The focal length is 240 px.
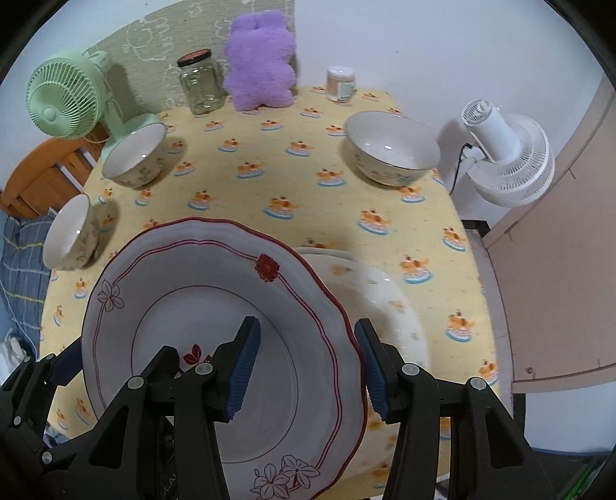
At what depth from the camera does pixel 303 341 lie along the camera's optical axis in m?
0.11

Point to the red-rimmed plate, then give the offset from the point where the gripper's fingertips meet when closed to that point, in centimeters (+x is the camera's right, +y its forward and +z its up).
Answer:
(216, 327), offset (-5.3, -0.3, 0.0)

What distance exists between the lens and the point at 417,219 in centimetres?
28.6

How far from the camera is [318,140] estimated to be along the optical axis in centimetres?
34.6

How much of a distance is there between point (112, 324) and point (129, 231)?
237 millimetres

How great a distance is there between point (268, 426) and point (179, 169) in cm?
38.3

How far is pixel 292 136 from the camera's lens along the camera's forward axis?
1.157 feet

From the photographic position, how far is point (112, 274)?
109 millimetres

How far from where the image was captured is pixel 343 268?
0.21 meters

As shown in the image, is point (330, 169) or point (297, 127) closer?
point (330, 169)

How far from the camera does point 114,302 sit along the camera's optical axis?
0.11m

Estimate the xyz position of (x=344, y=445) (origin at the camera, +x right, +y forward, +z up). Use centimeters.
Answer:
(1.6, 7.9, -7.8)

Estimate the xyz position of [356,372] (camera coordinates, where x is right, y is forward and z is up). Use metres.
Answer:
(0.021, 0.091, -0.046)

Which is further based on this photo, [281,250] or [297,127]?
[297,127]

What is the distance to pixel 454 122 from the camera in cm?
51.8

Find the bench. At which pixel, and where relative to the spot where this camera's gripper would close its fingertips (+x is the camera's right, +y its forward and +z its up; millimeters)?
[308, 181], offset (2, 180, 148)

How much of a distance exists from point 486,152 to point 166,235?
656 millimetres

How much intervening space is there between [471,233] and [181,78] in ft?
4.81

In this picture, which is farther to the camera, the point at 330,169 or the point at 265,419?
the point at 330,169

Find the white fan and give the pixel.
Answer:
[508,162]
